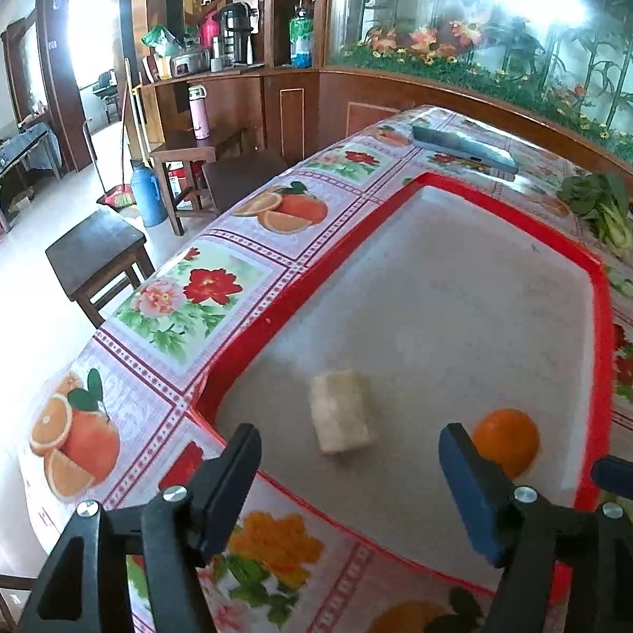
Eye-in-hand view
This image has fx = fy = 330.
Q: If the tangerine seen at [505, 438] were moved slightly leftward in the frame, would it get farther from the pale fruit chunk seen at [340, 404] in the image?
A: No
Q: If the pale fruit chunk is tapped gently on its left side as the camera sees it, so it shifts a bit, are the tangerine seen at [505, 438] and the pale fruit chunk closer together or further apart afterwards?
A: Closer together
